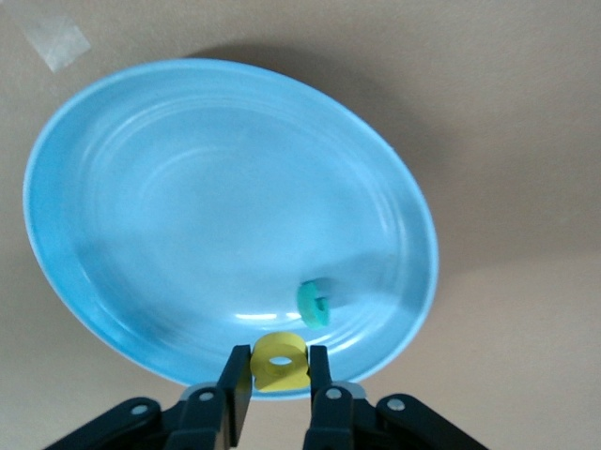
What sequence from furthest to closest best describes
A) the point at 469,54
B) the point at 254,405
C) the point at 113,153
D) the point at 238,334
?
the point at 254,405, the point at 238,334, the point at 113,153, the point at 469,54

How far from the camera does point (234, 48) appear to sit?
146 mm

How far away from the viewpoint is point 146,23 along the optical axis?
0.144 meters

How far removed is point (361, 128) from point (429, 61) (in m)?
0.040

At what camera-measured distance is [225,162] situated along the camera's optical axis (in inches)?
6.53

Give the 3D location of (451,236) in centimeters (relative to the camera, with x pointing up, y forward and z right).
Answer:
(-0.4, 18.3, 7.4)

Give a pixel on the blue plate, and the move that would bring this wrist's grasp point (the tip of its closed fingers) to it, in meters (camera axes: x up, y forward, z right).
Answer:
(141, 187), offset (0.082, 0.011, -0.068)

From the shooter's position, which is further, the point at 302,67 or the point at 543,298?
the point at 543,298

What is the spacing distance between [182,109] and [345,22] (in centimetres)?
7.3

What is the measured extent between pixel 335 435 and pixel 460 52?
14.0 cm

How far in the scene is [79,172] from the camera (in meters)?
0.166

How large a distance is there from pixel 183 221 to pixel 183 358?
98 mm

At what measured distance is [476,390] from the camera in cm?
24.1

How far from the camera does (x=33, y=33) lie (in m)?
0.150

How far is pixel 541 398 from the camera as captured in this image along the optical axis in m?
0.240

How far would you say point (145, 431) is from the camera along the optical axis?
104 mm

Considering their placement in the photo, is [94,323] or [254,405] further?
[254,405]

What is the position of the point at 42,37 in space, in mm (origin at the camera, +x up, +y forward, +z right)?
(80, 151, -109)
